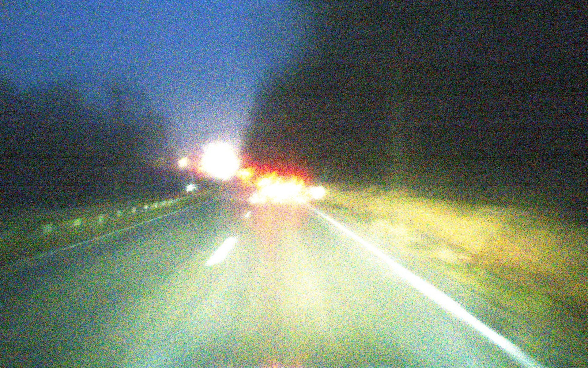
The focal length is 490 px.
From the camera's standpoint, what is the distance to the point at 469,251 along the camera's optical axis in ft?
31.6

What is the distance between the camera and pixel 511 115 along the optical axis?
15.6 m

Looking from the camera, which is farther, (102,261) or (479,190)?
(479,190)

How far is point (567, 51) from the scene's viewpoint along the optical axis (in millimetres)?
12894

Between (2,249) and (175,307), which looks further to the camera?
(2,249)

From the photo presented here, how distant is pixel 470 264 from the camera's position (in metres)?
8.35

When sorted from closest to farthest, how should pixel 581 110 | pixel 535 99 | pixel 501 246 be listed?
pixel 501 246, pixel 581 110, pixel 535 99

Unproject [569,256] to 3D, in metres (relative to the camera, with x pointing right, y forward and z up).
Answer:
(4.24, 7.74, -1.13)

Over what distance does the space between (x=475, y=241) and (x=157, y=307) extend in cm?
709

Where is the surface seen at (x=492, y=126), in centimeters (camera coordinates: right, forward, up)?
(674, 1722, 179)

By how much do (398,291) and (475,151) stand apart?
39.1 feet

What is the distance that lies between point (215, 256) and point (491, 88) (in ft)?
34.7

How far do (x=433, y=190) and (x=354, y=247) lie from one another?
11.3m

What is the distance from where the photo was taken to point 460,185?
59.6 ft

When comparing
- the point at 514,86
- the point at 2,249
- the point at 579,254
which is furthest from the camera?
the point at 514,86

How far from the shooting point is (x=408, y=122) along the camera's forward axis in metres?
24.4

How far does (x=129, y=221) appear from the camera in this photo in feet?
57.8

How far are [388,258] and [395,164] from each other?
47.7ft

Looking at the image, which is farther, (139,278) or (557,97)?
(557,97)

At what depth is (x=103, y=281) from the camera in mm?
7526

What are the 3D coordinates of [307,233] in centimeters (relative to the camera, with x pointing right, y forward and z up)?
(26, 1463, -148)

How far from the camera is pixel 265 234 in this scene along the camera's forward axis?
47.0 ft

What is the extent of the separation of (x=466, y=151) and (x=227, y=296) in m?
14.3
